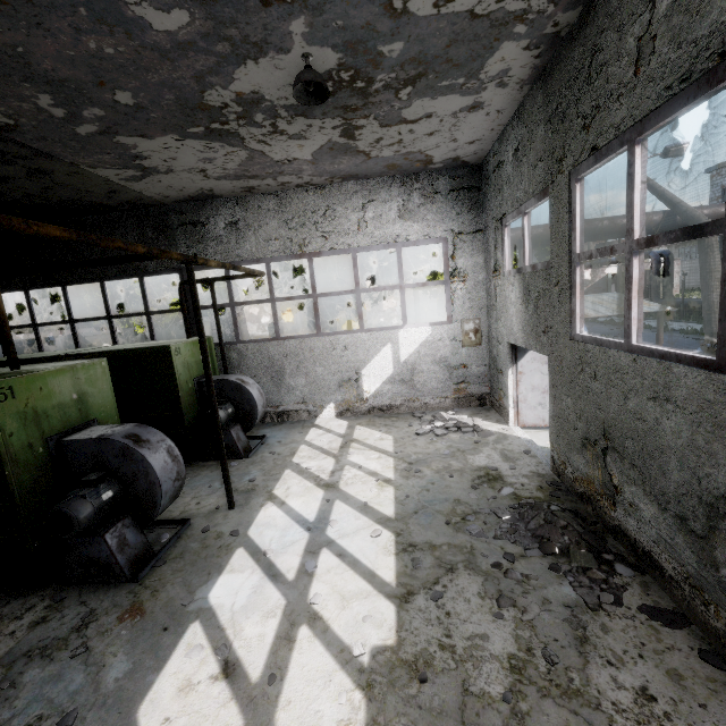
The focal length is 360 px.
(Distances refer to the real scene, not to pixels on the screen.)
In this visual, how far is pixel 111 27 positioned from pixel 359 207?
22.4 ft

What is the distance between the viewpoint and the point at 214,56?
481 cm

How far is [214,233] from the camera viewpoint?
10.8 m

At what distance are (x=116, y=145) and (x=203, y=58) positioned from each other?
3323 millimetres

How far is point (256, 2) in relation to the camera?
4.05 m

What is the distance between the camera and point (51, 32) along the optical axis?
4.16m

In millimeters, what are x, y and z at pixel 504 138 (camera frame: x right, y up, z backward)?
(3078, 4882, -7910)

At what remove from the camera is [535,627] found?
3.79 meters

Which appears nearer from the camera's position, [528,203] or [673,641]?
[673,641]

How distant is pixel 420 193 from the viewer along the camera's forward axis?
1020 cm

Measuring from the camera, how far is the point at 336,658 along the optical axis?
368 cm

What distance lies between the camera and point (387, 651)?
370cm

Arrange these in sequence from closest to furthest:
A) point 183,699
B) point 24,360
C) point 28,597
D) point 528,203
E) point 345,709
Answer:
point 345,709, point 183,699, point 28,597, point 528,203, point 24,360

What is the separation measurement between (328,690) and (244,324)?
15686mm

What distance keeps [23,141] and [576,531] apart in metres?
11.0

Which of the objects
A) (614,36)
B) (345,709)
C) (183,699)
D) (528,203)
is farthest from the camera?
(528,203)

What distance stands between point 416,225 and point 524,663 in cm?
967

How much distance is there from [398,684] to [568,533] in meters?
2.94

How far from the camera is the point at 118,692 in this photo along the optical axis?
3.56 metres

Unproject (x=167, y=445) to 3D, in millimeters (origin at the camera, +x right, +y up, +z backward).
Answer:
(-3161, -1328, -5863)

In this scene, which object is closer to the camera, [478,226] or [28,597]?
[28,597]

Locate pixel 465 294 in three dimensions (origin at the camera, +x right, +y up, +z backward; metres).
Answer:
(2.99, 2.00, -10.58)

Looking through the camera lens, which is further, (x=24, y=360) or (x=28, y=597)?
(x=24, y=360)
